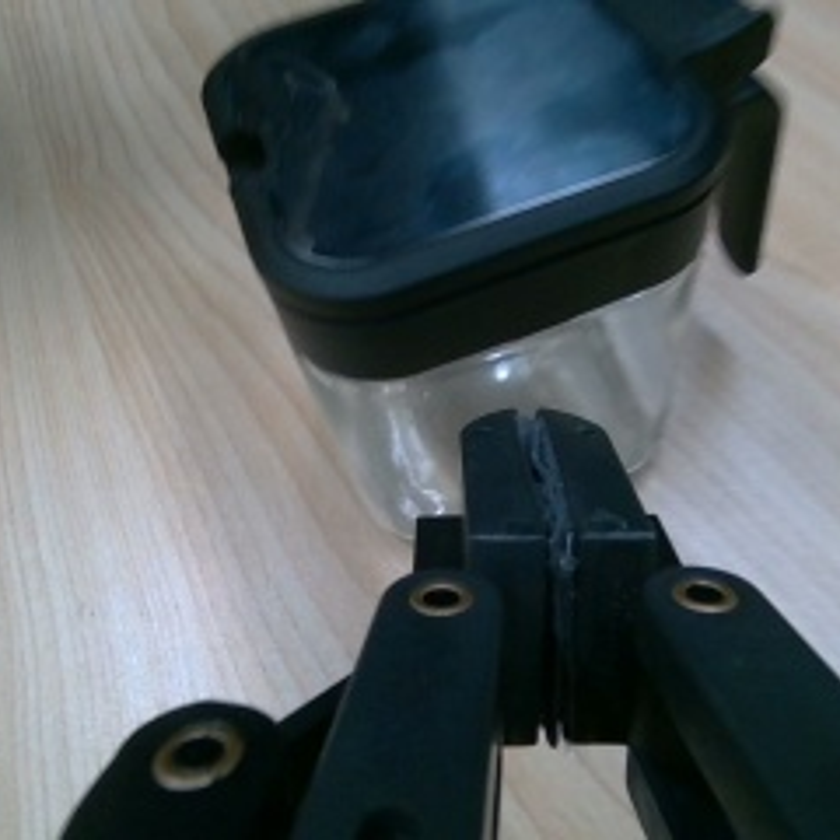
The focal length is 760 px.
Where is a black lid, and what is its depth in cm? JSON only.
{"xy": [474, 148], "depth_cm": 11.4}
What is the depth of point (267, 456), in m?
0.192
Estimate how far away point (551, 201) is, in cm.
10.6
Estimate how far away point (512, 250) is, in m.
0.104
